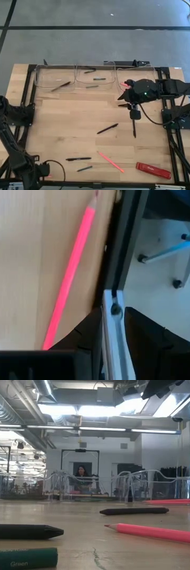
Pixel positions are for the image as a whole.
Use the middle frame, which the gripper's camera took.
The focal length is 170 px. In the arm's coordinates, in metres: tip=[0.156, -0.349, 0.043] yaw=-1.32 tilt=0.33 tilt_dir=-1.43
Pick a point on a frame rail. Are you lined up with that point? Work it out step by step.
Frame rail: pixel (123, 253)
Spot straight below the gripper: (88, 287)
Gap right in the picture: about 0.030 m
Gap up in the picture: about 0.030 m
Picture right, in the arm's axes = (cos(yaw), sin(yaw)) = (cos(-1.32), sin(-1.32)) = (0.248, -0.969)
Picture up, in the arm's axes = (-sin(yaw), cos(yaw)) = (0.969, 0.248)
Move = gap right * picture right + gap up * picture up = 0.030 * (0.248, -0.969) + 0.030 * (0.969, 0.248) = (0.037, -0.022) m
Target = tip + move = (0.156, -0.349) + (0.037, -0.022) = (0.193, -0.371) m
Length of the move = sqrt(0.037^2 + (-0.022)^2) = 0.043 m
Lined up (within 0.02 m)? 0.043 >= 0.02, so no
